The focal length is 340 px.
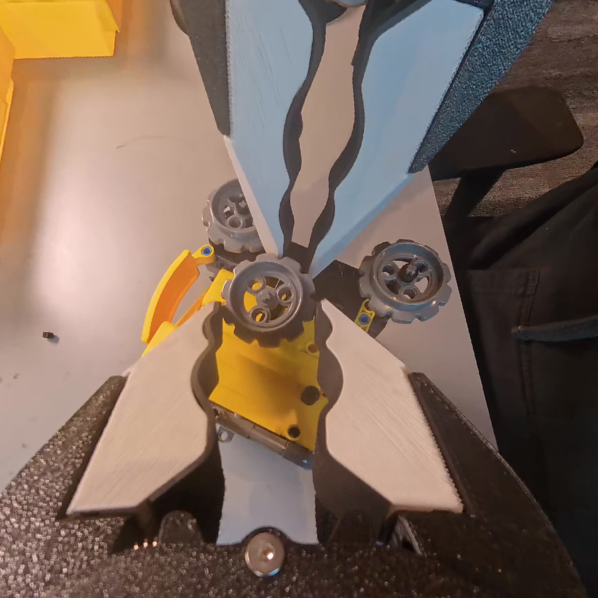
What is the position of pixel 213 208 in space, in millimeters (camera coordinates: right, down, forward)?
(-41, -40, 162)

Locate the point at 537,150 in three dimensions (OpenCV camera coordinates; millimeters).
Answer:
(272, -166, 441)

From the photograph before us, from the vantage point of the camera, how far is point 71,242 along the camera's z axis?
11.26 inches

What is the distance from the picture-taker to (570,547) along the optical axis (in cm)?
21.5

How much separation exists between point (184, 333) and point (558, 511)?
0.884 feet

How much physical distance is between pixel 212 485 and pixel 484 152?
46.9 centimetres

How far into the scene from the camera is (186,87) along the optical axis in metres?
0.352

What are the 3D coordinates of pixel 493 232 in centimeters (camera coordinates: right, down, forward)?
(17.9, -5.8, 34.2)

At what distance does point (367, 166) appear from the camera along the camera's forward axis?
121mm

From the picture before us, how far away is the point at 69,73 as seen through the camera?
349 mm

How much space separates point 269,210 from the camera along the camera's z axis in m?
0.135

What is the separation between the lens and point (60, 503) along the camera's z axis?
0.055 meters

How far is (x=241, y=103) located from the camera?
112mm

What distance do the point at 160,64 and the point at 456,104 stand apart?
35.8 cm

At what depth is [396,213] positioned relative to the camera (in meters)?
0.317
